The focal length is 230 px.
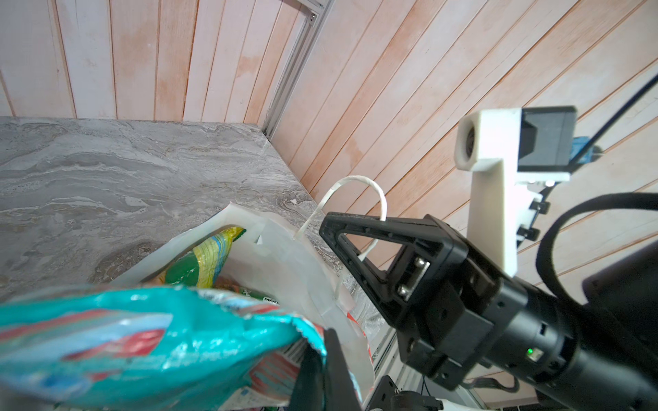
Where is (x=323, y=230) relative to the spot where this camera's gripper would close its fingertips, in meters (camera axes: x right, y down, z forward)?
(0.001, -0.038, 0.074)

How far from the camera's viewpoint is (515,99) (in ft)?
1.469

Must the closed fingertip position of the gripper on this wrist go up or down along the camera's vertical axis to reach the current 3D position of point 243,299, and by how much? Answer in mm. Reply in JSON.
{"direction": "up", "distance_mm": 19}

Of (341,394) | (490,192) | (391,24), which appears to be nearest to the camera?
(341,394)

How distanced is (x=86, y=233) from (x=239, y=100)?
488 mm

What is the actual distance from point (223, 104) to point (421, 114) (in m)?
0.539

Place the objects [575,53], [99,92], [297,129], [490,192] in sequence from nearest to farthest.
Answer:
[490,192] < [575,53] < [99,92] < [297,129]

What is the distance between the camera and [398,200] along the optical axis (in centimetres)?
63.6

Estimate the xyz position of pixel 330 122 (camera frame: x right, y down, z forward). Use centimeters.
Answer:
(2.4, -25.2, 69.6)

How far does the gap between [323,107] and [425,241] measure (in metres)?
0.640

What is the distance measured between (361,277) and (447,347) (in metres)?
0.063

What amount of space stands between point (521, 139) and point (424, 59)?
0.504 meters

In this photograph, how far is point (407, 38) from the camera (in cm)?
52.6

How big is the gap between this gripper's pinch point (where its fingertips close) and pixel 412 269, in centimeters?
8.4

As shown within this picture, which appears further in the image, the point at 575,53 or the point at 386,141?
the point at 386,141

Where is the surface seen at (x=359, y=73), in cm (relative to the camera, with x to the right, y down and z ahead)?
(9.8, -34.4, 60.9)

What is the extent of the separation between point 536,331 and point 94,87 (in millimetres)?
716

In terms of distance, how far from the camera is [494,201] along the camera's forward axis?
0.133 m

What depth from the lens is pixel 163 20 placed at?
0.448 m

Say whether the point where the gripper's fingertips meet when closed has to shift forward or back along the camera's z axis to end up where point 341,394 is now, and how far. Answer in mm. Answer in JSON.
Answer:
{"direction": "back", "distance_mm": 31}

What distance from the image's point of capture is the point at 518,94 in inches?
17.44

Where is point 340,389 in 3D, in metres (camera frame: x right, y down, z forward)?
(0.005, 0.046, 0.064)

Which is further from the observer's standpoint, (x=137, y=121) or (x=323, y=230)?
(x=137, y=121)

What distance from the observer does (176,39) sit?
0.481 meters

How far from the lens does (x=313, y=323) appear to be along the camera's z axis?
8.6 centimetres

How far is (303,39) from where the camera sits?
65.3cm

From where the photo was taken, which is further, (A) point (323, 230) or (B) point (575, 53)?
(B) point (575, 53)
